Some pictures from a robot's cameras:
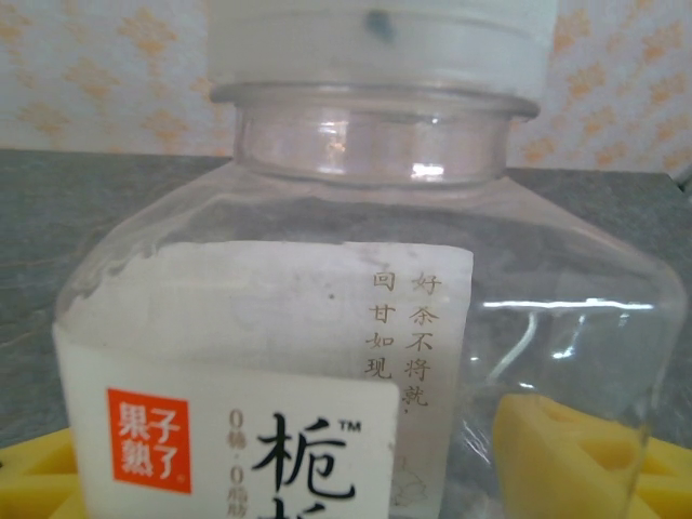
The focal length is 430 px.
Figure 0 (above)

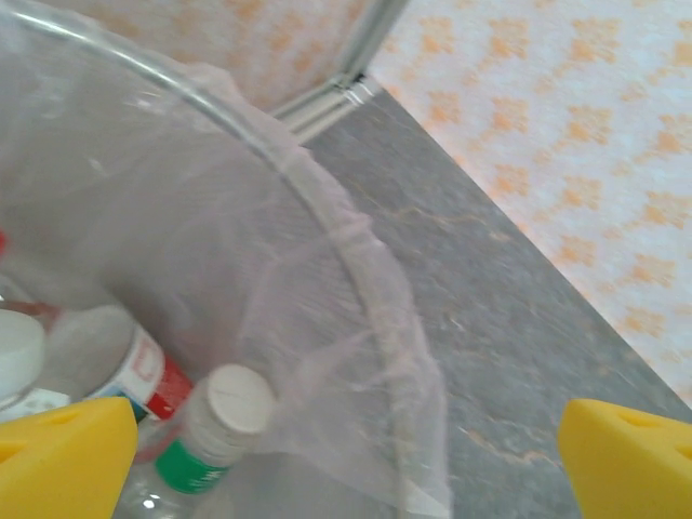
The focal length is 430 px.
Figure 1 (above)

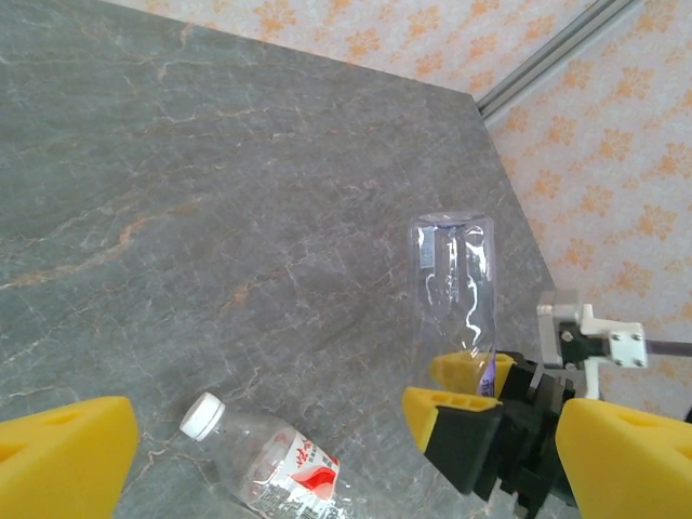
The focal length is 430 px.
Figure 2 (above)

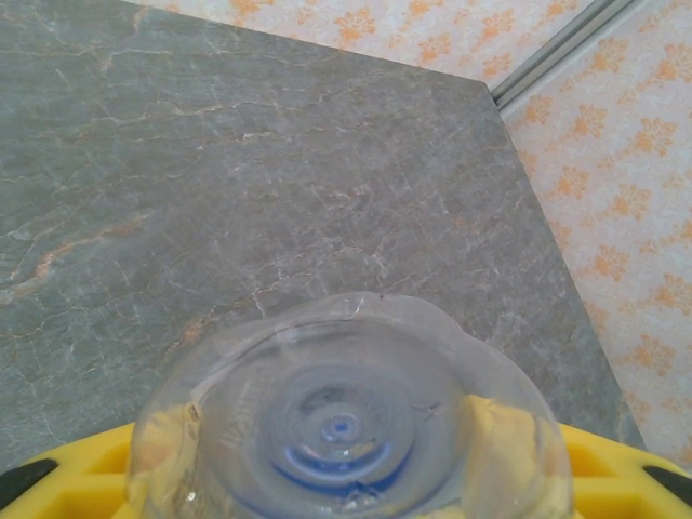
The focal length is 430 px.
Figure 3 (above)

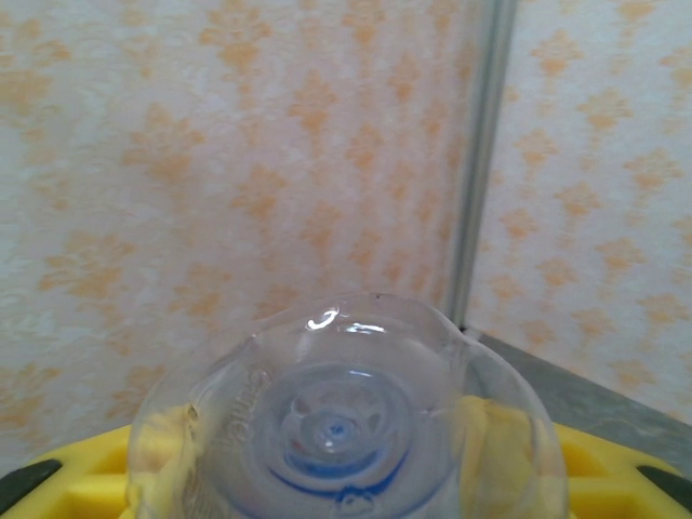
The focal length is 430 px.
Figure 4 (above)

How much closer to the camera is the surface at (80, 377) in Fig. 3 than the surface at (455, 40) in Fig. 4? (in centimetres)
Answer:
22.2 centimeters.
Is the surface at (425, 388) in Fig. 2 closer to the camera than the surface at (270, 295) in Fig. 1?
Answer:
Nope.
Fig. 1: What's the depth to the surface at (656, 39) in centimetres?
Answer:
43.1 centimeters.
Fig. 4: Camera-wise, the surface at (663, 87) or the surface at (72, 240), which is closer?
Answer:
The surface at (72, 240).
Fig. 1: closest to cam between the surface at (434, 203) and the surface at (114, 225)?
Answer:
The surface at (114, 225).
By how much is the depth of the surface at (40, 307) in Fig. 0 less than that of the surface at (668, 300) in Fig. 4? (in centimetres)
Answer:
13.2 centimeters.
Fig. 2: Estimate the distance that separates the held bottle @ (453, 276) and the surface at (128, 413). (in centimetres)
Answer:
22.0 centimeters.
